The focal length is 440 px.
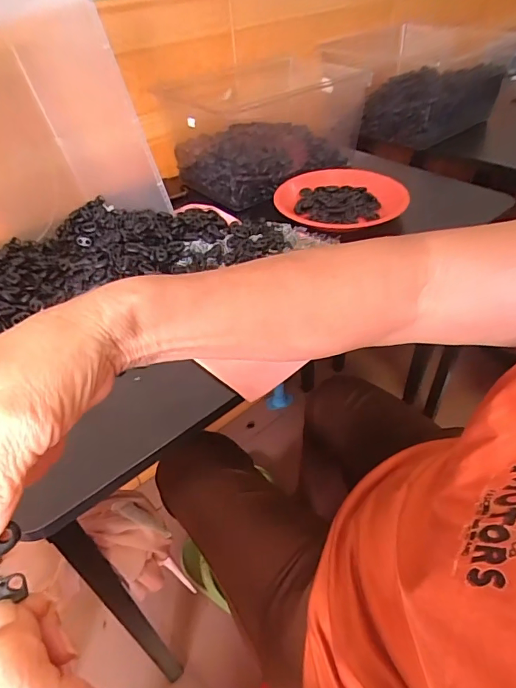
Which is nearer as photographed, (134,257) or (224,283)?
(224,283)

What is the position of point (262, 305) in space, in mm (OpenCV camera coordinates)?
(3, -22, 263)

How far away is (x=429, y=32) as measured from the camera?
1162 mm

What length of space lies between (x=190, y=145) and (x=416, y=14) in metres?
0.738

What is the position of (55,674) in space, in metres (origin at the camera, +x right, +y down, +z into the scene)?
(-0.075, 0.122, 0.154)

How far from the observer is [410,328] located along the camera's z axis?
0.325 metres

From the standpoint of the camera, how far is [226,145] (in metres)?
0.733

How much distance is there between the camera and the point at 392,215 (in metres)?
0.624

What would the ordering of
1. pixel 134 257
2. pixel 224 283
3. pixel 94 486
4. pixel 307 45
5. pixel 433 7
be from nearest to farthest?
pixel 224 283, pixel 94 486, pixel 134 257, pixel 307 45, pixel 433 7

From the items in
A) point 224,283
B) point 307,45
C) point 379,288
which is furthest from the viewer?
point 307,45

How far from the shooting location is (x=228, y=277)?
25.8 cm

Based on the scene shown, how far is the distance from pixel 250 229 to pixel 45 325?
0.449m

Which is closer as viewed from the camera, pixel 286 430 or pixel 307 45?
pixel 307 45

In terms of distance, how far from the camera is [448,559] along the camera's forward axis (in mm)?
240

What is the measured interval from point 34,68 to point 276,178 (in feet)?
1.143

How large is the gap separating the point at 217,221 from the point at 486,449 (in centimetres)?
48.6

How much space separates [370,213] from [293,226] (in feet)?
0.403

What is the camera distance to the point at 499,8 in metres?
1.319

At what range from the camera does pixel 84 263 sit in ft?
1.957

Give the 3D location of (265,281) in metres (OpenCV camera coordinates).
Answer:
(0.005, -0.036, 0.266)

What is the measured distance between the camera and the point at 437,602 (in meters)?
0.227

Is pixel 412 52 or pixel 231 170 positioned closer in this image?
pixel 231 170

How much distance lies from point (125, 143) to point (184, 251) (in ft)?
0.765
